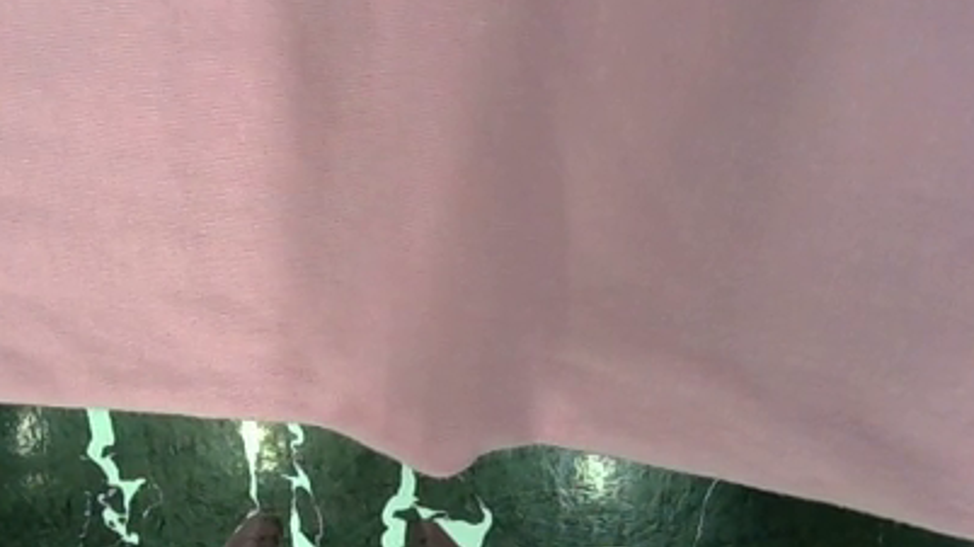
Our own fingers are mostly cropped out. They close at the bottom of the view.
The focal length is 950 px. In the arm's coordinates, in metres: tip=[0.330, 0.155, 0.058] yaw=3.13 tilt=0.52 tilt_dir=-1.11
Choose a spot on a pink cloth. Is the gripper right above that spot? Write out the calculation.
Pink cloth: at (684, 146)
Where the gripper would land: (397, 431)
Offset right in the picture ≈ 0.047 m
Offset up in the picture ≈ 0.056 m
Picture right, in the arm's axes = (cos(yaw), sin(yaw)) = (cos(3.13), sin(3.13)) = (-1.000, 0.012)
Picture up, in the arm's axes = (-sin(yaw), cos(yaw)) = (-0.012, -1.000)
Move = offset right * picture right + offset up * picture up = 0.047 * (-1.000, 0.012) + 0.056 * (-0.012, -1.000) = (-0.048, -0.055) m
New position = tip + move = (0.330, 0.155) + (-0.048, -0.055) = (0.282, 0.100) m
Length of the move = sqrt((-0.048)^2 + (-0.055)^2) = 0.073 m
Lined up (within 0.02 m)? 0.073 >= 0.02, so no
